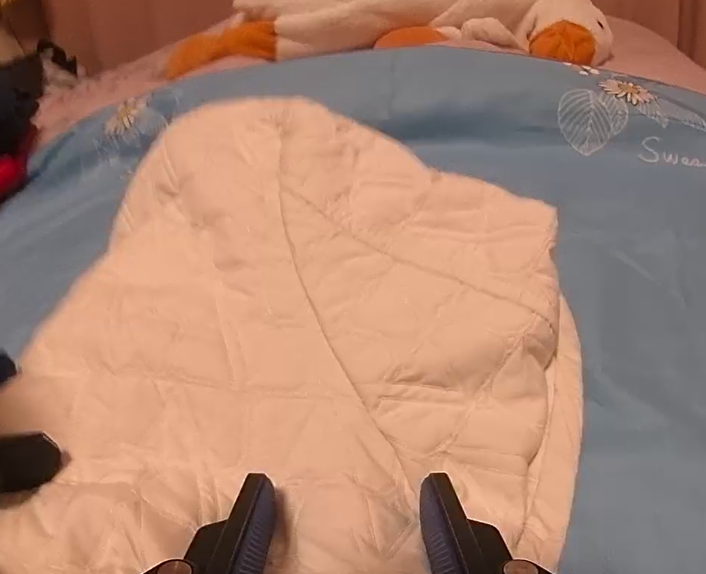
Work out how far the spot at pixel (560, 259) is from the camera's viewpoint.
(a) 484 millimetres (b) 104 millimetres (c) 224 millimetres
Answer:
c
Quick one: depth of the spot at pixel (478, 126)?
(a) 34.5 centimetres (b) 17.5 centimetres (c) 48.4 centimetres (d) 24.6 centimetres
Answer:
a
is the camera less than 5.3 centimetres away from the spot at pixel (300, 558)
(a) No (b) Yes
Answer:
a
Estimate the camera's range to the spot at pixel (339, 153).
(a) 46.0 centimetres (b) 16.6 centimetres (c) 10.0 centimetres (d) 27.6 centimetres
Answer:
b
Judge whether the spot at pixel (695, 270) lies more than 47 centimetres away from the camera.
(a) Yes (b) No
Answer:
b
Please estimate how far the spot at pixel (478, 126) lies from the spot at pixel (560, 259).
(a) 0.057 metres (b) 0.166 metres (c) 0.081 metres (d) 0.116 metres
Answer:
b
